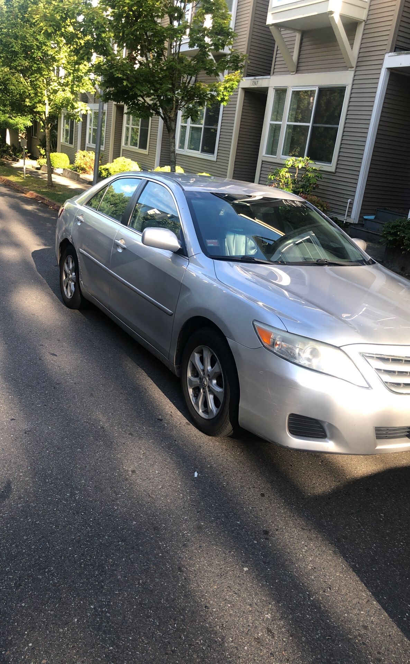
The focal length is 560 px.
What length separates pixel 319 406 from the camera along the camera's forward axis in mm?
3062

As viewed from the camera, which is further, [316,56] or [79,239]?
[316,56]

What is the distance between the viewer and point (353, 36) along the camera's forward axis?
12.8m

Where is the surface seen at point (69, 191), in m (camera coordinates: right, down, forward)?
(-4.58, -4.76, 18.89)

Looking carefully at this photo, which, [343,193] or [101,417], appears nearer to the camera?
[101,417]

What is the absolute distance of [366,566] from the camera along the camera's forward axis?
2.80m

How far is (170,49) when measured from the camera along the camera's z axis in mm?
11734

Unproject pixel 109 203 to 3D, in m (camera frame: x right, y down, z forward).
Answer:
(-0.96, -1.29, 5.60)

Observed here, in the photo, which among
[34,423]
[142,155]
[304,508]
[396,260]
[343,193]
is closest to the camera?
[304,508]

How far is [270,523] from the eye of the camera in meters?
3.06

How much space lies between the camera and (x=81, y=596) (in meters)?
2.43

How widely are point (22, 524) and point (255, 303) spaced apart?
1801 mm

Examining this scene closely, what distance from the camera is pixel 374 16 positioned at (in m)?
12.1

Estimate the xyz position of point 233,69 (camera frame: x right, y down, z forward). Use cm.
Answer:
(63, -576, 1226)

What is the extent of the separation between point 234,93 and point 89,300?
527 inches

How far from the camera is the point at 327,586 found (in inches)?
104

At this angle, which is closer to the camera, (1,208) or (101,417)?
(101,417)

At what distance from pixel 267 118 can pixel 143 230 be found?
12099mm

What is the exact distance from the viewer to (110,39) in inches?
442

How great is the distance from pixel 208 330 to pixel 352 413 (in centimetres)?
117

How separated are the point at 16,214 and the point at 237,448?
11397mm

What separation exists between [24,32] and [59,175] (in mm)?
8546

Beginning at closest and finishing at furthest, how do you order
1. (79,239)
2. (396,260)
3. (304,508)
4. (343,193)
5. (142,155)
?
(304,508) < (79,239) < (396,260) < (343,193) < (142,155)
